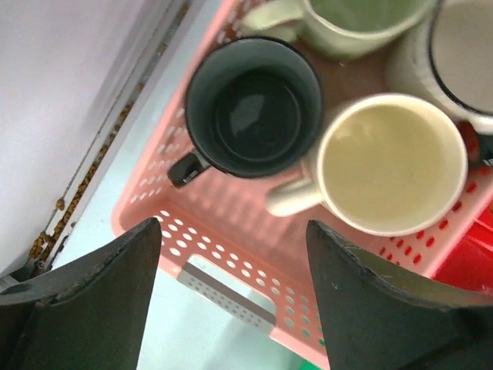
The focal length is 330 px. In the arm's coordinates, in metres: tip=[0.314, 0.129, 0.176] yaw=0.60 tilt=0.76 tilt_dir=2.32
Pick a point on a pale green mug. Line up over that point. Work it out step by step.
Pale green mug: pixel (363, 22)
Going straight down, the gripper lands at: (258, 185)
Offset right in the image ~ 0.082 m
Offset up in the image ~ 0.129 m
Image right, in the arm's axes = (cos(yaw), sin(yaw)) = (cos(0.60), sin(0.60)) = (0.825, 0.565)
Image up, in the arm's axes = (-sin(yaw), cos(yaw)) = (-0.565, 0.825)
Move = offset right * image right + offset up * image up = 0.082 * (0.825, 0.565) + 0.129 * (-0.565, 0.825) = (-0.005, 0.153) m
New position = tip + move = (0.314, 0.129) + (-0.005, 0.153) = (0.309, 0.282) m
Length of the move = sqrt((-0.005)**2 + 0.153**2) = 0.153 m
Lined up to begin with (within 0.02 m)? 0.153 >= 0.02, so no
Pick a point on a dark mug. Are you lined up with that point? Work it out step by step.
Dark mug: pixel (254, 100)
Going straight down, the gripper lands at: (258, 185)
Offset right in the image ~ -0.003 m
Offset up in the image ~ 0.075 m
Image right, in the arm's axes = (cos(yaw), sin(yaw)) = (cos(0.60), sin(0.60)) = (0.825, 0.565)
Image up, in the arm's axes = (-sin(yaw), cos(yaw)) = (-0.565, 0.825)
Move = offset right * image right + offset up * image up = -0.003 * (0.825, 0.565) + 0.075 * (-0.565, 0.825) = (-0.045, 0.060) m
New position = tip + move = (0.314, 0.129) + (-0.045, 0.060) = (0.269, 0.189) m
Length of the move = sqrt((-0.045)**2 + 0.060**2) = 0.075 m
Lined up (within 0.02 m)? 0.075 >= 0.02, so no
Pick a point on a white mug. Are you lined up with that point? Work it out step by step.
White mug: pixel (386, 159)
Going straight down, the gripper lands at: (258, 185)
Offset right in the image ~ 0.109 m
Offset up in the image ~ 0.023 m
Image right, in the arm's axes = (cos(yaw), sin(yaw)) = (cos(0.60), sin(0.60)) = (0.825, 0.565)
Image up, in the arm's axes = (-sin(yaw), cos(yaw)) = (-0.565, 0.825)
Move = offset right * image right + offset up * image up = 0.109 * (0.825, 0.565) + 0.023 * (-0.565, 0.825) = (0.077, 0.081) m
New position = tip + move = (0.314, 0.129) + (0.077, 0.081) = (0.391, 0.210) m
Length of the move = sqrt(0.077**2 + 0.081**2) = 0.112 m
Lined up (within 0.02 m)? 0.112 >= 0.02, so no
